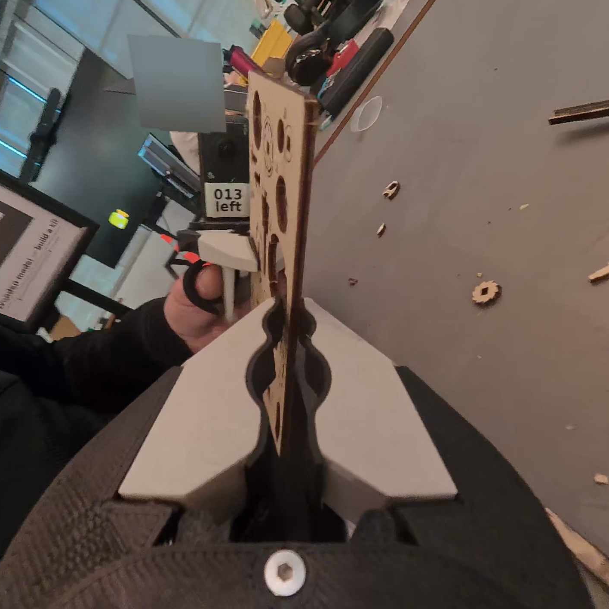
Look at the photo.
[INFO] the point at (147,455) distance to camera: 6.6 centimetres
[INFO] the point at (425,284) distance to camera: 24.1 centimetres
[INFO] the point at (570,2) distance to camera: 27.7 centimetres
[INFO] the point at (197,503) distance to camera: 5.9 centimetres
